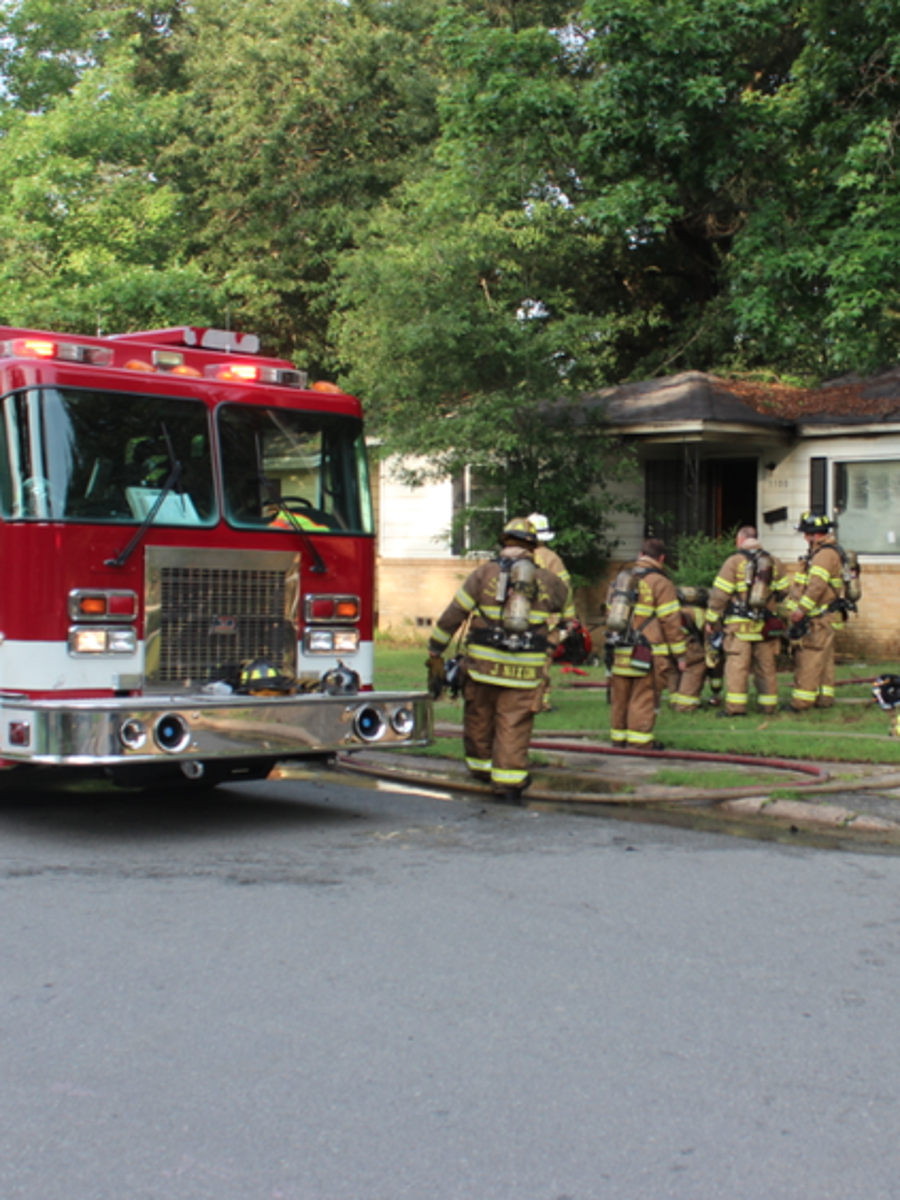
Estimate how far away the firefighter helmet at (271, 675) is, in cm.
825.8
